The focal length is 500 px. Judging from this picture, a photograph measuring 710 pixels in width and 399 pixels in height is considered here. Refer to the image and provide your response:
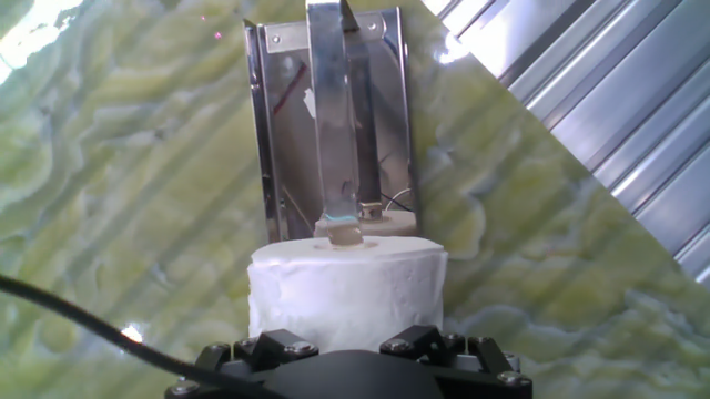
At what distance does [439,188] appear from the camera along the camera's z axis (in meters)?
0.33

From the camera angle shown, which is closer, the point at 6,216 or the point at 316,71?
the point at 316,71

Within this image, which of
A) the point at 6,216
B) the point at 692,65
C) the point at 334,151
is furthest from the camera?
the point at 6,216

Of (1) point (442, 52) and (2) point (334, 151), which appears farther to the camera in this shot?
(1) point (442, 52)

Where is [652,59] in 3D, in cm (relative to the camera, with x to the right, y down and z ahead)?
(19.0, -8.8, 32.5)

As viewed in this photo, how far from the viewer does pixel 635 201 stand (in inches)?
12.92

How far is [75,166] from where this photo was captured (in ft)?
1.12

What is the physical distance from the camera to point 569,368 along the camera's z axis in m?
0.33

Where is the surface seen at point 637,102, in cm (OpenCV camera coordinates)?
(18.1, -6.0, 32.6)

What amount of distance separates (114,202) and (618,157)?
13.24 inches

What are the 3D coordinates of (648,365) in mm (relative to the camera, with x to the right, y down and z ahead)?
(191, 112, 330)

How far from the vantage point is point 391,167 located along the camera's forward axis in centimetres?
32.7

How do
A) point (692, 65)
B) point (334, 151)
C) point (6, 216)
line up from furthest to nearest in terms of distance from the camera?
point (6, 216) → point (692, 65) → point (334, 151)

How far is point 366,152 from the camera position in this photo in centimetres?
32.7

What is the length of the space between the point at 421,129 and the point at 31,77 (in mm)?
266

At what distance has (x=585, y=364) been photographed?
0.33 m

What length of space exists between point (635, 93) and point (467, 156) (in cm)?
11.5

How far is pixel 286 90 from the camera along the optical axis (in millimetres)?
329

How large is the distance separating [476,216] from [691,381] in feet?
0.58

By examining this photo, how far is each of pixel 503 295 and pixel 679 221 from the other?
123 mm

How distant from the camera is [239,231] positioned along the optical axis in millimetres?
339

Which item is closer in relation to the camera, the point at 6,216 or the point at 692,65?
the point at 692,65

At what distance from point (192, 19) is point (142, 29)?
3.4cm
